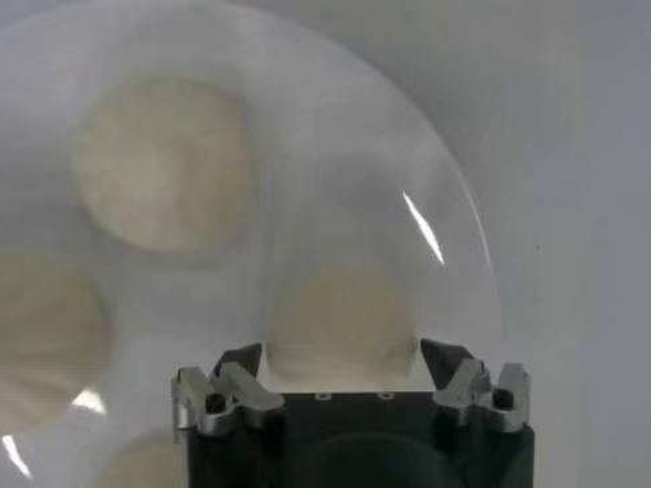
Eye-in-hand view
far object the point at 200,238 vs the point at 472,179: point at 472,179
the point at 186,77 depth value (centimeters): 20.4
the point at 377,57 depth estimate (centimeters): 24.5
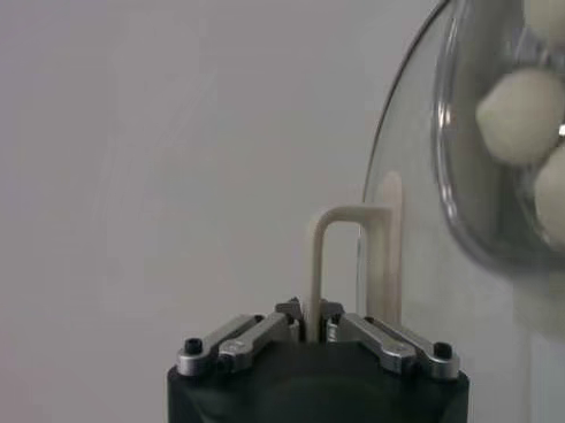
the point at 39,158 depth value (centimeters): 56.9
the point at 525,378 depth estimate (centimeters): 50.4
